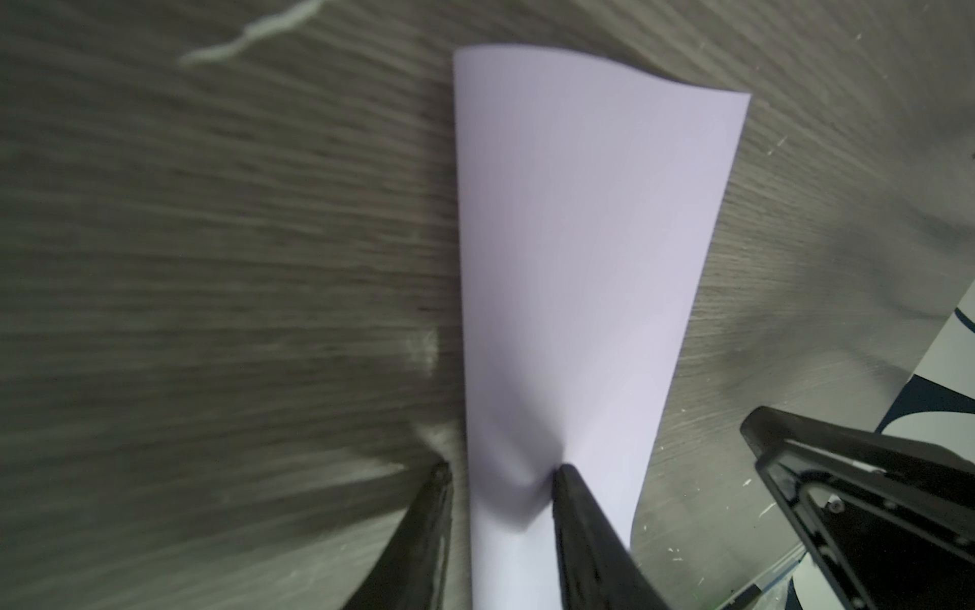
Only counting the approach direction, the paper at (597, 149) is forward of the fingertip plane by 1.7 centimeters.
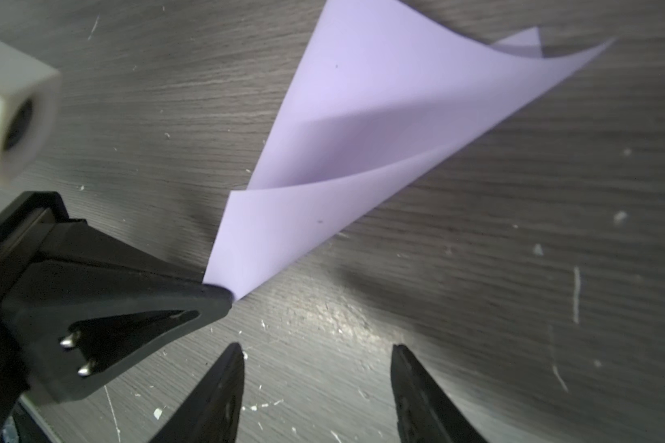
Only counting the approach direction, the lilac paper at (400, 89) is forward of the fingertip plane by 4.8 centimeters.
